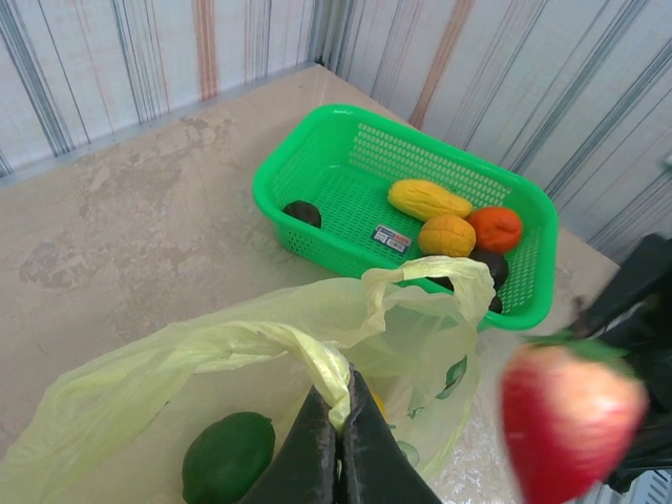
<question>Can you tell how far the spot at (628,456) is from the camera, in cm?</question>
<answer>16.0 cm.</answer>
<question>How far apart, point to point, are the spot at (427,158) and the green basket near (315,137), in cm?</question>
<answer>17.1 cm.</answer>
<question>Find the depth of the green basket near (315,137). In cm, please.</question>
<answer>58.9 cm.</answer>
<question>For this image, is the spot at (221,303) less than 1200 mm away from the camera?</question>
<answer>Yes.</answer>
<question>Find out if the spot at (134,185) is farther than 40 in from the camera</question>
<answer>No.</answer>
